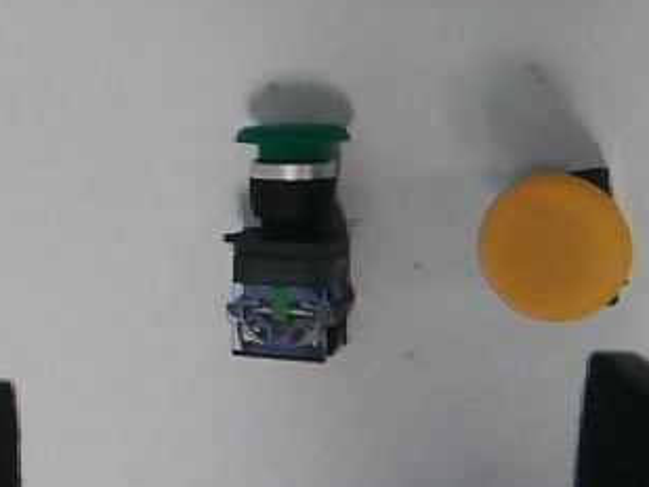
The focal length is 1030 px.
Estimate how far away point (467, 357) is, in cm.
34.2
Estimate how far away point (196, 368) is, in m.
0.373
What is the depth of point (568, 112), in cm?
33.4
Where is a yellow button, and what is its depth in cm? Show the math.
Location: (555, 242)
Edge pixels: (479, 246), (631, 246)
Size in pixels = 631 − 479 = 152 px
True size ≈ 3.7 cm
Distance = focal length × true size / size in pixels = 1030 × 3.7 / 152 = 25.1 cm
